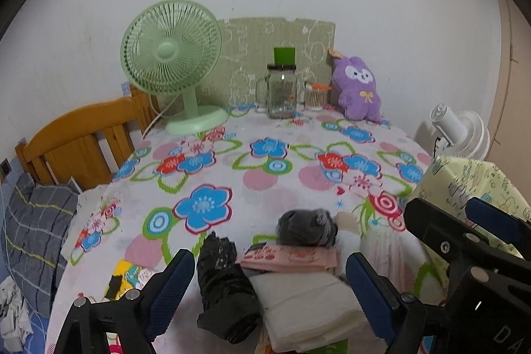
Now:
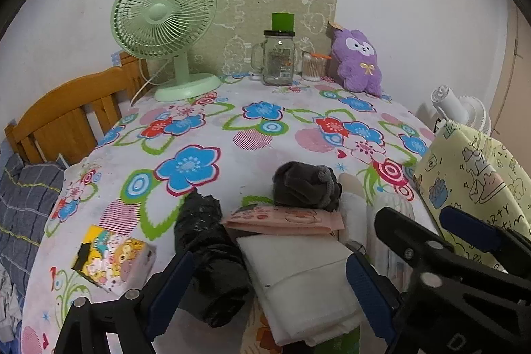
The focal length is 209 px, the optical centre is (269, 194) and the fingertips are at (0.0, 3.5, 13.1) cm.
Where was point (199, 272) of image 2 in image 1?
[221, 302]
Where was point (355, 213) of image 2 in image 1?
[349, 249]
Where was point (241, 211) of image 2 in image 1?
[252, 250]
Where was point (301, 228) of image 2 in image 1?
[301, 266]
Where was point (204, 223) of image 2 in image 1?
[223, 262]
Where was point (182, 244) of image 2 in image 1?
[204, 279]
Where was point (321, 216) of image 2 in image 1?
[318, 255]
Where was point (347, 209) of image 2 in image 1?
[342, 245]
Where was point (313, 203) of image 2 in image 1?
[312, 243]
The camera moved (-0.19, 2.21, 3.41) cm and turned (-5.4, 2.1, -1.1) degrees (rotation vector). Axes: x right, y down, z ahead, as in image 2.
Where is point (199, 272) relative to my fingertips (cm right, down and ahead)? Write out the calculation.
In image 1: (221, 302)
Lens distortion: noticeable, but triangulation still works here
Without the rotation = (221, 302) rotated by (5.4, -2.1, 1.1) degrees = (213, 278)
Parallax in x = 213 − 199 = 14 px
Pixels from centre = 213 − 269 = -56 px
Depth = (focal length × move right − pixels from centre × move ahead) ÷ parallax = (209 × (-0.19) − (-56) × 3.41) ÷ 14 = (-39.71 − (-190.96)) ÷ 14 = 151.25 ÷ 14 = 10.8 cm
Right of the camera ≈ -4.0 cm
Down from the camera ≈ 4.4 cm
From the fingertips = (right, down, depth) − fingertips = (-4.0, 4.4, 10.8) − (0.0, 3.5, 13.1) = (-4.0, 0.9, -2.3) cm
Between the fingers? maybe
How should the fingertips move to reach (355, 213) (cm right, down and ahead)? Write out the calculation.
In image 1: (349, 249)
Lens distortion: too large to triangulate
Estimated depth ≈ 16.9 cm
Right of the camera ≈ 7.4 cm
Down from the camera ≈ 1.6 cm
From the fingertips = (right, down, depth) − fingertips = (7.4, 1.6, 16.9) − (0.0, 3.5, 13.1) = (7.4, -1.9, 3.8) cm
Between the fingers? no
